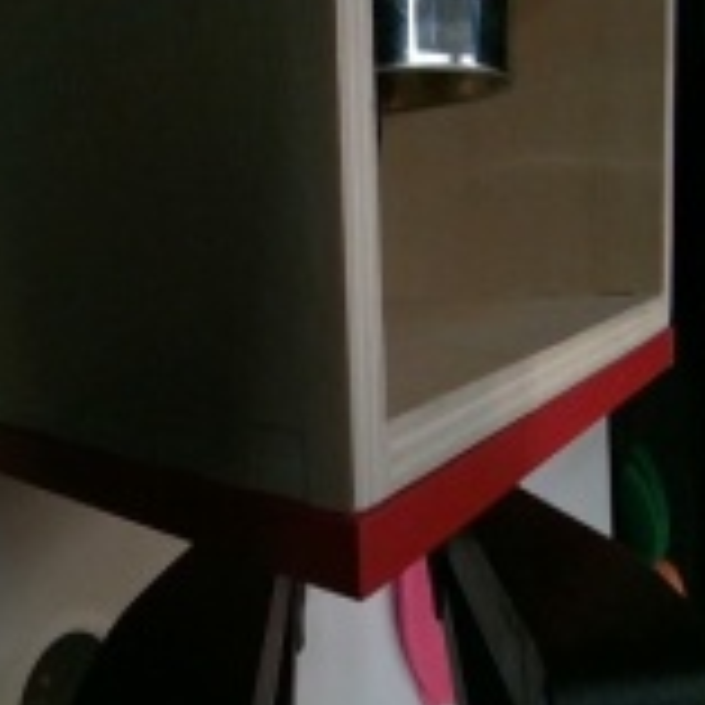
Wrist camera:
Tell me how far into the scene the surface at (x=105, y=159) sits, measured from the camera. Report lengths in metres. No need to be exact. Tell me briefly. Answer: Approximately 0.09 metres.
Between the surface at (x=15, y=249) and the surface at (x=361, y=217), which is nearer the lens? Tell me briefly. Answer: I'd say the surface at (x=361, y=217).
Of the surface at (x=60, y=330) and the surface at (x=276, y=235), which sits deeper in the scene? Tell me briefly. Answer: It would be the surface at (x=60, y=330).
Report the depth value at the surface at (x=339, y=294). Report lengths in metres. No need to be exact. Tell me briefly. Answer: It's roughly 0.07 metres from the lens.
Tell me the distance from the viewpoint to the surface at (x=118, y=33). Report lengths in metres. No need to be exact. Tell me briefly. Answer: About 0.09 metres from the camera.
